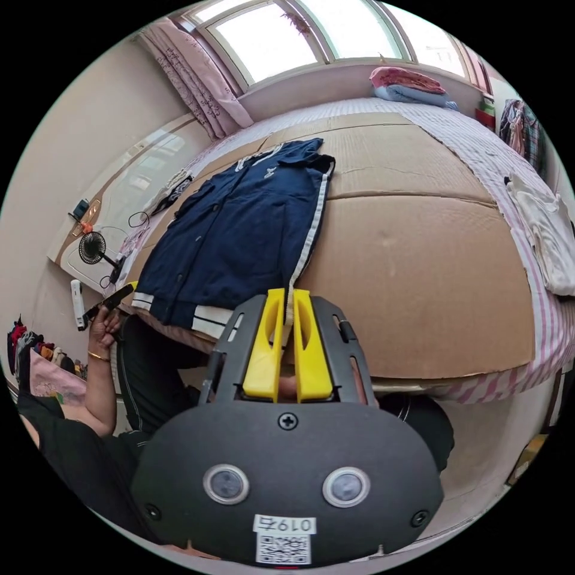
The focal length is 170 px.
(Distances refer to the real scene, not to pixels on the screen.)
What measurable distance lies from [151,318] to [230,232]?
418 millimetres

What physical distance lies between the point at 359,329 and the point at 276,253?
221mm

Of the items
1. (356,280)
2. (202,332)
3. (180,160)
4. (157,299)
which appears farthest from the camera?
(180,160)

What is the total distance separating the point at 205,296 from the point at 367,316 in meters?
0.360

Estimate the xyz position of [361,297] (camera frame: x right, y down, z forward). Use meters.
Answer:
(0.116, 0.011, 0.256)

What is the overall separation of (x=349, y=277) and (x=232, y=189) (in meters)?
0.578

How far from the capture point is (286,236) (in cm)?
34.8

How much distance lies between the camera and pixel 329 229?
33.3 centimetres

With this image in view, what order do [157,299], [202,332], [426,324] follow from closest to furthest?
[426,324]
[202,332]
[157,299]

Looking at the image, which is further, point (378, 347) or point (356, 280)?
point (356, 280)

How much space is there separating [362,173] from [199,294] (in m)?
0.547

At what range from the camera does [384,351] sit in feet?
0.694

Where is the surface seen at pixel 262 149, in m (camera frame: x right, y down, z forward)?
(-0.170, -0.879, 0.807)

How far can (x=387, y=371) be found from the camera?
7.87 inches

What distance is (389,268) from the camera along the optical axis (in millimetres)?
254

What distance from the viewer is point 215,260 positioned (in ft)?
1.374

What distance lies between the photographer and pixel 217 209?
530 millimetres

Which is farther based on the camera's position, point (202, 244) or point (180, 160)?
point (180, 160)

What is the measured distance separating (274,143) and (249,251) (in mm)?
919

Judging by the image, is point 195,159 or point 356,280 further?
point 195,159

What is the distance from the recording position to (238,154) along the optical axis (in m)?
0.963

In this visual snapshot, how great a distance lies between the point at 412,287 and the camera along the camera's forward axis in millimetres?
226

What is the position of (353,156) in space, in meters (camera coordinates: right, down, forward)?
(0.210, -0.446, 0.420)
